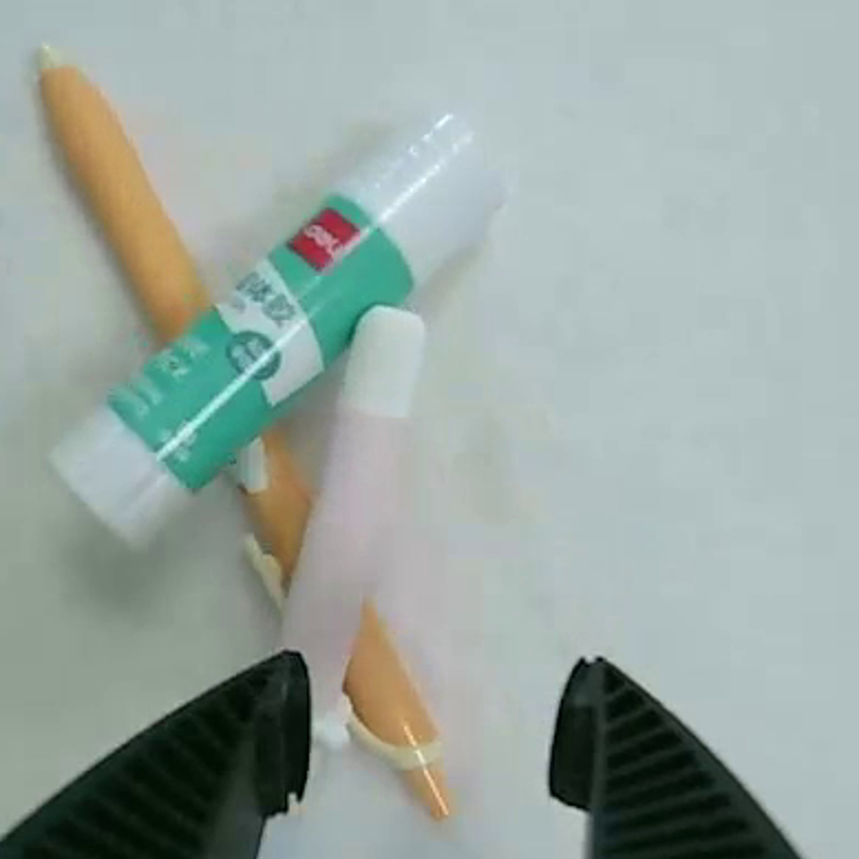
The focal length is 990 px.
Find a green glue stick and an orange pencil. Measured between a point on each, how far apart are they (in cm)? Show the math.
Green glue stick: pixel (168, 429), depth ≈ 14.7 cm
Orange pencil: pixel (100, 153), depth ≈ 16.3 cm
Difference in the image plane ≈ 4.9 cm
Depth difference = 16.3 - 14.7 = 1.6 cm
Total distance = √(difference in the image plane² + depth difference²) = √(4.9² + 1.6²) = 5.2 cm
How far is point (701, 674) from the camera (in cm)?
17.3
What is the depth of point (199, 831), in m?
0.100
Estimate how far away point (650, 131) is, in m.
0.164
